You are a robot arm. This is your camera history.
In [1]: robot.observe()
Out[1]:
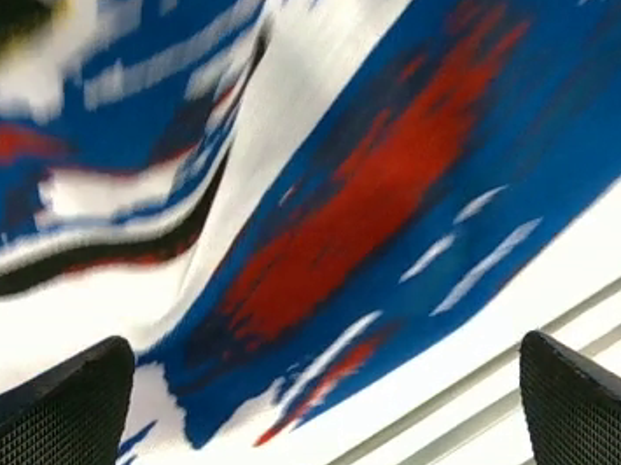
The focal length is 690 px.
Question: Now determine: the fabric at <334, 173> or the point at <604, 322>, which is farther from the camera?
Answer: The point at <604, 322> is farther.

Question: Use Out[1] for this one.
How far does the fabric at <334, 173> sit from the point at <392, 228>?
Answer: It comes to 2.3 cm.

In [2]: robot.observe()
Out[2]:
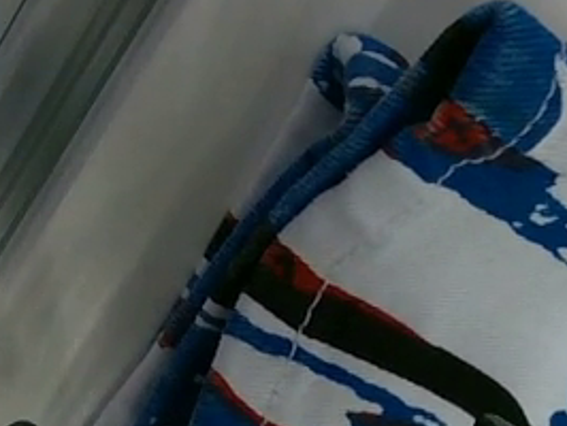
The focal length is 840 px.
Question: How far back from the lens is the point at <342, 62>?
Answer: That's 14.7 cm.

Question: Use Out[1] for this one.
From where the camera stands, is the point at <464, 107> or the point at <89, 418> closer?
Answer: The point at <89, 418>, by the look of it.

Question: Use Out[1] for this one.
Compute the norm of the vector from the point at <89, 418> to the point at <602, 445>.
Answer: They're about 8.7 cm apart.

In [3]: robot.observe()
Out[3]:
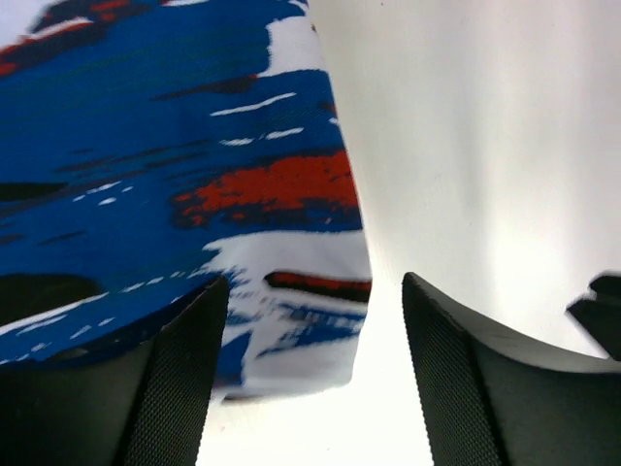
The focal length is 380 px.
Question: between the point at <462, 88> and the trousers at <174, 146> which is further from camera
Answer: The point at <462, 88>, I'd say.

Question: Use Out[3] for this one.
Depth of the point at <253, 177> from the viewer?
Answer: Looks like 23.7 cm.

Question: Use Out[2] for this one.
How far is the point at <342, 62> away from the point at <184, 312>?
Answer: It comes to 5.2 cm.

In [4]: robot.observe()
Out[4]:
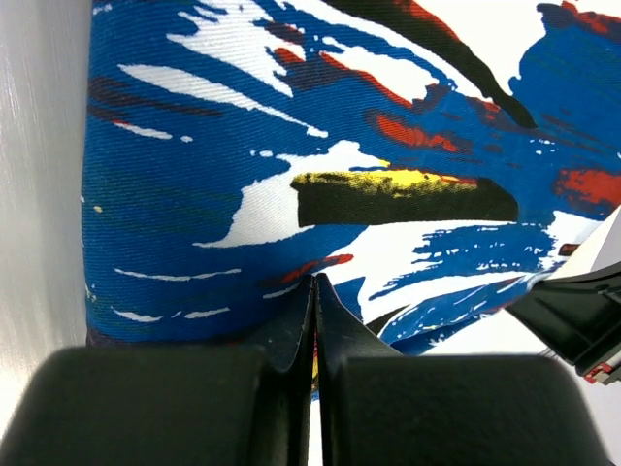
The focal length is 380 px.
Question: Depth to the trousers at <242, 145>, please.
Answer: Approximately 10.6 cm.

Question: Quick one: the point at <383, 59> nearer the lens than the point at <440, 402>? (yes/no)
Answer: No

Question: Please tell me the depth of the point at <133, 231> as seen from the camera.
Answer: The camera is 10.1 cm from the point at <133, 231>.

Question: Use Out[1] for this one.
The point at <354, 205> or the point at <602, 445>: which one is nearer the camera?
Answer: The point at <602, 445>.

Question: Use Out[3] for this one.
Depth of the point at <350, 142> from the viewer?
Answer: It's roughly 26.5 cm from the lens.

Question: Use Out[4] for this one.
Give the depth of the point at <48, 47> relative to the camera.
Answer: About 10.0 cm.

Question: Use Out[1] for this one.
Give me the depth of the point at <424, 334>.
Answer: About 20.5 cm.

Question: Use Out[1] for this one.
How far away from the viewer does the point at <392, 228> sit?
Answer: 19.0 cm from the camera.

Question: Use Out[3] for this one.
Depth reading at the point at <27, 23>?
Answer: Close to 18.6 cm.

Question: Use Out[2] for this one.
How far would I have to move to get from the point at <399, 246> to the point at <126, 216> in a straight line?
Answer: Close to 5.0 cm.

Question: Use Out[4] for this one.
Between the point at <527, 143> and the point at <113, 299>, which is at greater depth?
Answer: The point at <527, 143>, by depth.

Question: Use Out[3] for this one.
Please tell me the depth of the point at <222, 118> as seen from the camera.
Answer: Roughly 22.4 cm from the viewpoint.

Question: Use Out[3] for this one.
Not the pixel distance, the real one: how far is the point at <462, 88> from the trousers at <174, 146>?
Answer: Estimated: 21.4 cm.

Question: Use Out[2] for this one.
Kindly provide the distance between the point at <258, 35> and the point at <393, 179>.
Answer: Straight line: 3.6 cm.

